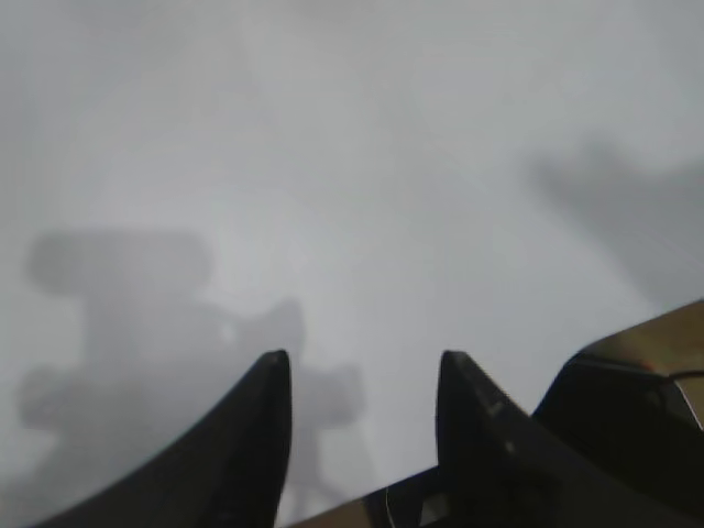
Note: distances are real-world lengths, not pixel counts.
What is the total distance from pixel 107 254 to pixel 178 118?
0.265ft

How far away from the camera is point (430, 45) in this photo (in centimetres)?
30.6

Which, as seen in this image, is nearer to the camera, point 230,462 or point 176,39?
point 230,462

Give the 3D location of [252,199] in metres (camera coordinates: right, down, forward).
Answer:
(-0.051, -0.024, 0.276)

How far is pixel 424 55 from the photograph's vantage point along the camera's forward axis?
30.4 cm

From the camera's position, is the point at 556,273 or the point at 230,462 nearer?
the point at 230,462

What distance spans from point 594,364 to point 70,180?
0.284 m

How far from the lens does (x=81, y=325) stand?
256 mm

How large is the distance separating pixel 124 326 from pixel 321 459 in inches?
4.35

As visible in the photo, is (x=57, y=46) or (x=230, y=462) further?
(x=57, y=46)

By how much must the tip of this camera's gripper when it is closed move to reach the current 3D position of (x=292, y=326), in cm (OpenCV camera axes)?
(-3.1, 0.6, 13.7)

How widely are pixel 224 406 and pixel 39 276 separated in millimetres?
214

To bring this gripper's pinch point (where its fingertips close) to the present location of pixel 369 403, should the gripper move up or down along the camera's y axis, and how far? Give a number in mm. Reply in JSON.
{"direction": "down", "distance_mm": 40}

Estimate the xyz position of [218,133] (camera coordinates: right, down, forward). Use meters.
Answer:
(-0.071, -0.060, 0.287)

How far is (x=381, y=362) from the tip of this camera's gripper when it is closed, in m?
0.135

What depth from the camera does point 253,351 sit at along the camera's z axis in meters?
0.253

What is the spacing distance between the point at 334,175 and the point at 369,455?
0.450 ft

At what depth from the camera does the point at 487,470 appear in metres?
0.083

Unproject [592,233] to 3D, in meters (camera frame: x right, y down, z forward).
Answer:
(0.121, -0.006, 0.275)

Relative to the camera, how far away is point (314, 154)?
28.4 centimetres

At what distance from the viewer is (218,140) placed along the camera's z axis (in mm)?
286

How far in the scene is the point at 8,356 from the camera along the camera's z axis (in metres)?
0.250

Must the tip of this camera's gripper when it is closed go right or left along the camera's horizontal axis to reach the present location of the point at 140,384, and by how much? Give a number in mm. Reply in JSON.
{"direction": "left", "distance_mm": 99}

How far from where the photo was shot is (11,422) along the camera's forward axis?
243 millimetres

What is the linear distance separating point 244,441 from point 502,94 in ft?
0.860
